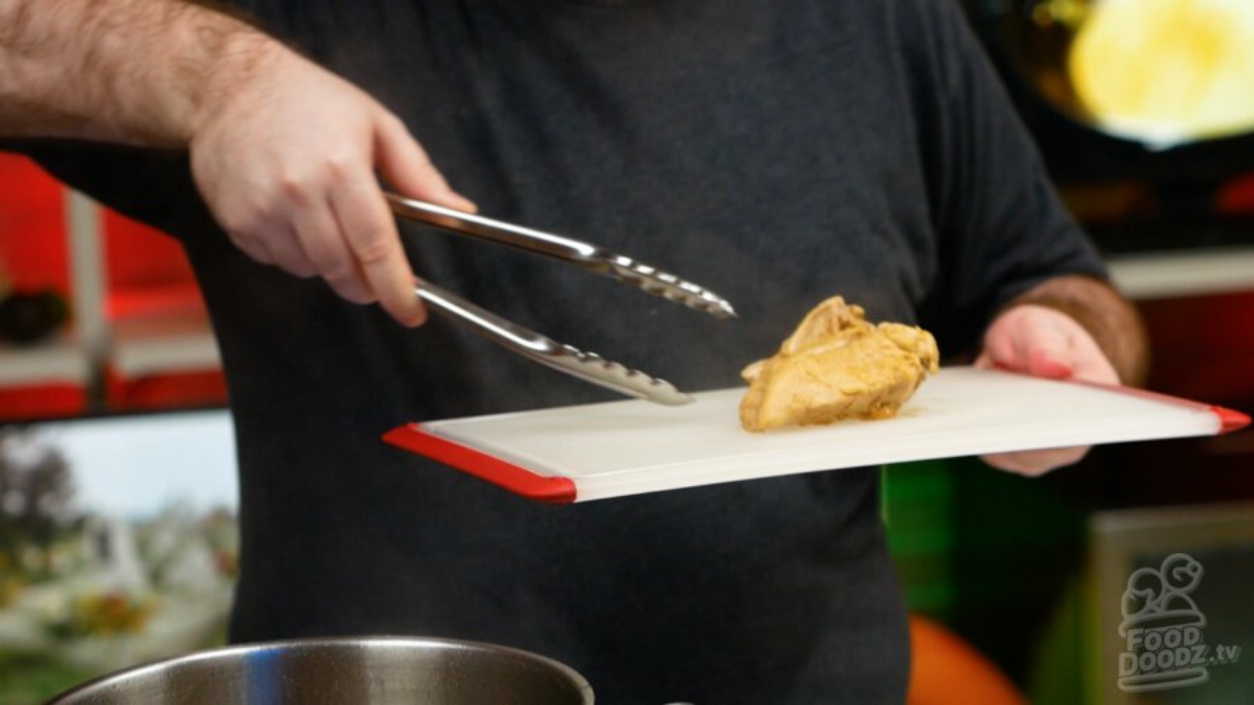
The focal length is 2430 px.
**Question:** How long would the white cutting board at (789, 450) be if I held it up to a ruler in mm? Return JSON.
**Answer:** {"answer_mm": 418}

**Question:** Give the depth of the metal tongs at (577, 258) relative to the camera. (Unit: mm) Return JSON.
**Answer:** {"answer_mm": 1154}

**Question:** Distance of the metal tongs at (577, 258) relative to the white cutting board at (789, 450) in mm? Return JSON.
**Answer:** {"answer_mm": 136}

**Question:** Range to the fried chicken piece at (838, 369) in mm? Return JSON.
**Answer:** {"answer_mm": 1253}

